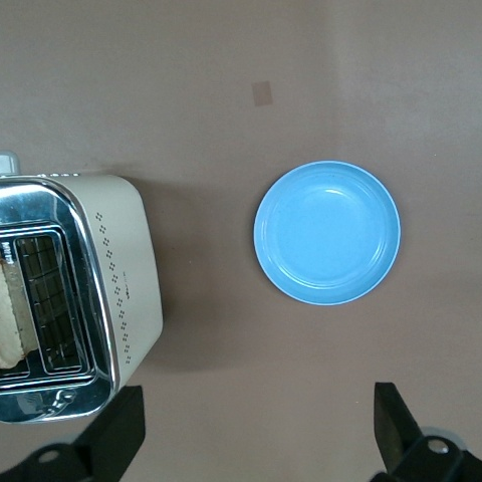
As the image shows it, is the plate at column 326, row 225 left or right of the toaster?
right
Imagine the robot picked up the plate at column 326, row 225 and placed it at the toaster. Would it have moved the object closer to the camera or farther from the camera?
closer
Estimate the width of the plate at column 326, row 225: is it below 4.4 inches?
no
